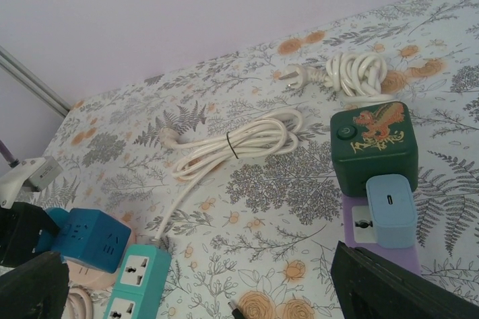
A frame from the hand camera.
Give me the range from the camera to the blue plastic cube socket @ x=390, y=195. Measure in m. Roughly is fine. 0.21m
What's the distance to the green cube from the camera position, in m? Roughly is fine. 0.22m
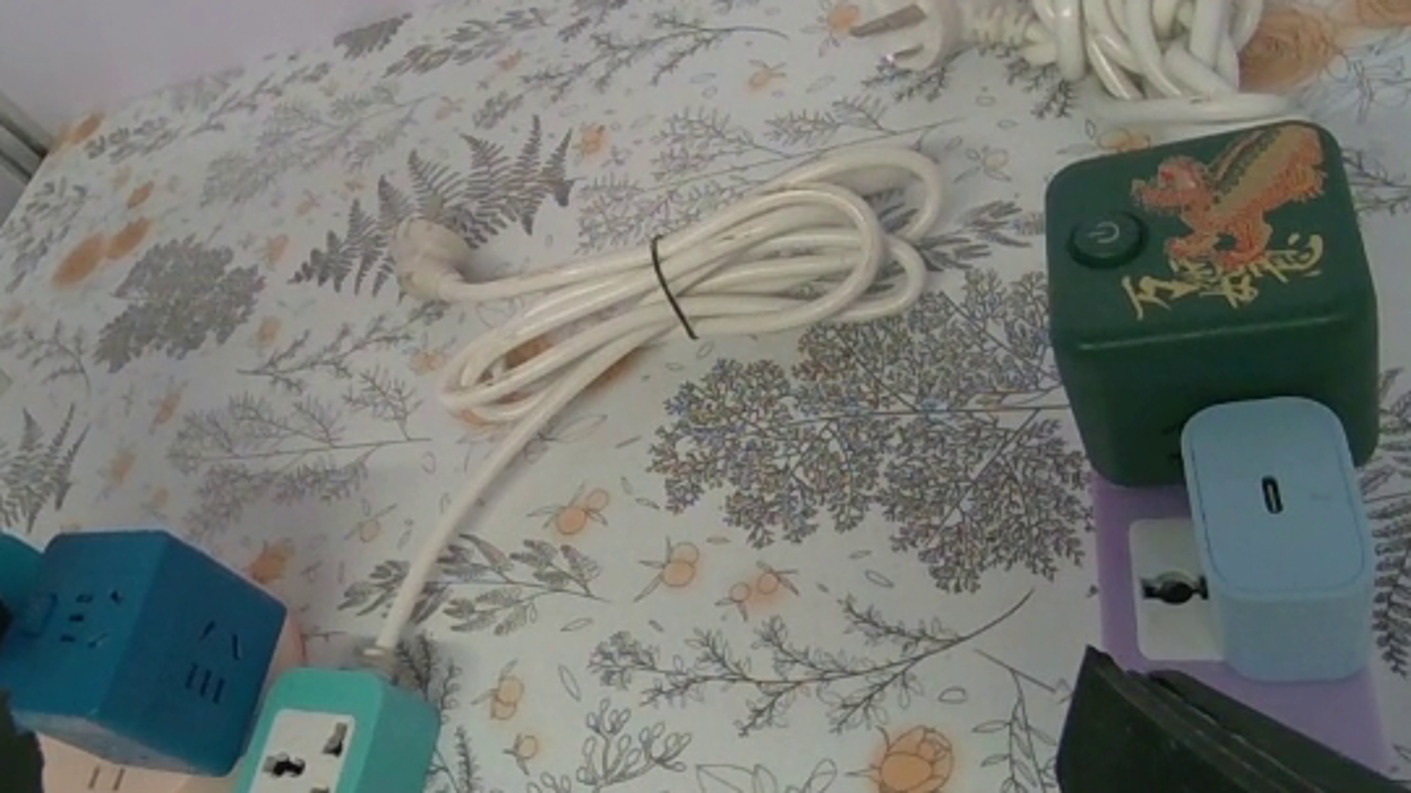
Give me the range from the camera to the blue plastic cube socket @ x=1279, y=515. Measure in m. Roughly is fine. 0.21m
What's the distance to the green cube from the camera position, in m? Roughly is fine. 0.23m
